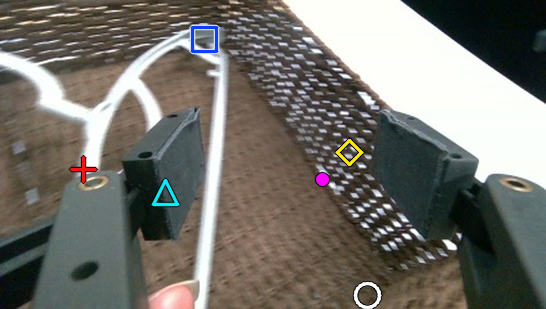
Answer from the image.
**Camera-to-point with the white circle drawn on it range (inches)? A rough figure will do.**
9 inches.

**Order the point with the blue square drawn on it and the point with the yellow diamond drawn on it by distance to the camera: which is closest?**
The point with the yellow diamond drawn on it.

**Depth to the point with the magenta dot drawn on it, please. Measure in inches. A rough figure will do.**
12 inches.

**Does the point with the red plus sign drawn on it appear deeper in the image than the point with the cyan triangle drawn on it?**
Yes.

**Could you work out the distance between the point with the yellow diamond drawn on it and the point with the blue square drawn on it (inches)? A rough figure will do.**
10 inches.

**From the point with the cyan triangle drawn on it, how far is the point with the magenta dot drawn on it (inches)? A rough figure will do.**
9 inches.

